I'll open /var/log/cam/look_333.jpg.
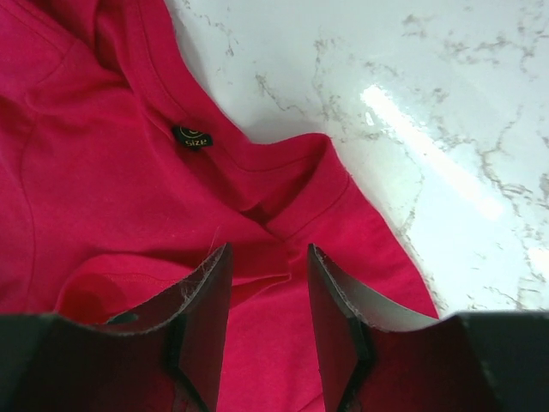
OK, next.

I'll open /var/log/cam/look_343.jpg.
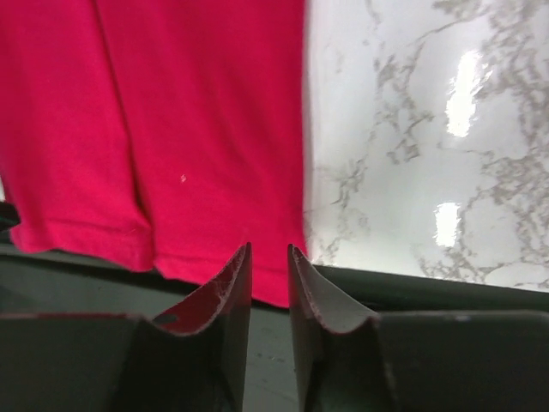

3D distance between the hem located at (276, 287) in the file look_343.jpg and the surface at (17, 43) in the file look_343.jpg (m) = 0.19
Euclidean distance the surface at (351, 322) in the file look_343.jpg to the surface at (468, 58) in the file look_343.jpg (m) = 0.10
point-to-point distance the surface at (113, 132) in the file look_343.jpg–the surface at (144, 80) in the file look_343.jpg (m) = 0.04
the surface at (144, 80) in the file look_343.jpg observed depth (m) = 0.16
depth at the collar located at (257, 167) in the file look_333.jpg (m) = 0.17
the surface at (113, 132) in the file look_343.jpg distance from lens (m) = 0.18
